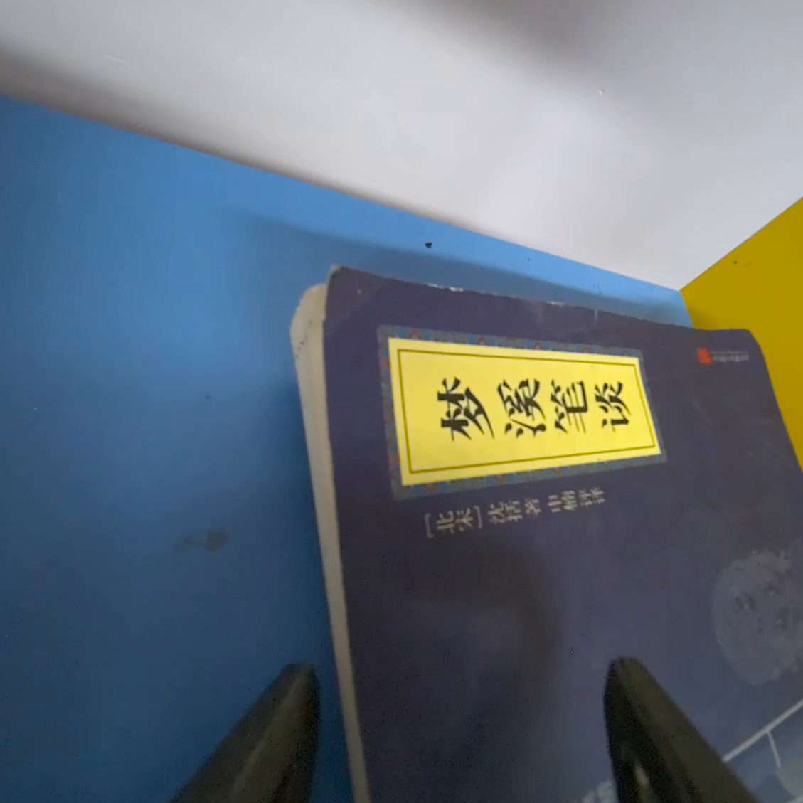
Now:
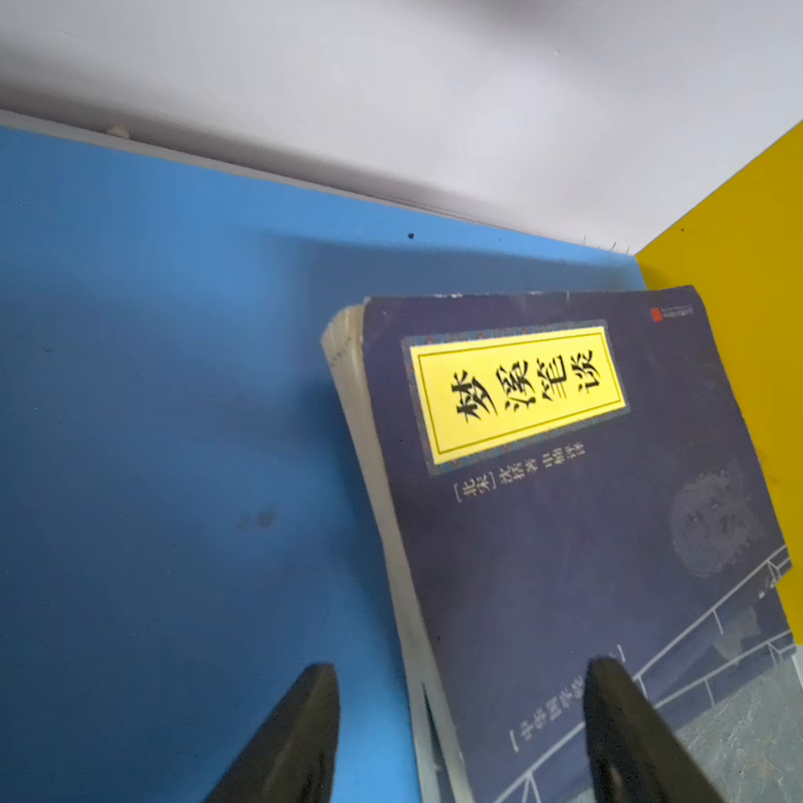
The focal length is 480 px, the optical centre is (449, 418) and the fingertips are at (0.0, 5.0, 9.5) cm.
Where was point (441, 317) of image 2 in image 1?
[433, 310]
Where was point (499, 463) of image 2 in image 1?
[490, 497]
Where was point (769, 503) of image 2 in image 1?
out of view
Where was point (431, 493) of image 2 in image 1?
[393, 520]
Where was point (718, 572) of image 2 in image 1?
[775, 680]
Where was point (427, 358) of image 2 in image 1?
[409, 355]
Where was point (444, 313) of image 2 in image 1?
[437, 306]
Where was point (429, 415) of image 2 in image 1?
[403, 423]
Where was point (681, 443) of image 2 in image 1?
[730, 509]
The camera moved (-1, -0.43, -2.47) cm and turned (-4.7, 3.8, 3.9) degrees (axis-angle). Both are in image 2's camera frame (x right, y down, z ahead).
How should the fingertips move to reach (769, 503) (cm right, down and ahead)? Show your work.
In image 1: out of view, so can't triangulate
Depth ≈ 21.3 cm
Right of the camera ≈ 14.2 cm
Down from the camera ≈ 3.5 cm
From the fingertips = (right, down, depth) - fingertips = (14.2, 3.5, 21.3) - (0.0, 5.0, 9.5) = (14.2, -1.5, 11.8) cm
Between the fingers? no
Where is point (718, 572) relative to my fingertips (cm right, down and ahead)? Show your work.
In image 1: (775, 680)
Lens distortion: small, but non-square pixels can throw off triangulation
Depth ≈ 18.2 cm
Right of the camera ≈ 10.2 cm
Down from the camera ≈ 5.5 cm
From the fingertips = (right, down, depth) - fingertips = (10.2, 5.5, 18.2) - (0.0, 5.0, 9.5) = (10.2, 0.5, 8.7) cm
Between the fingers? no
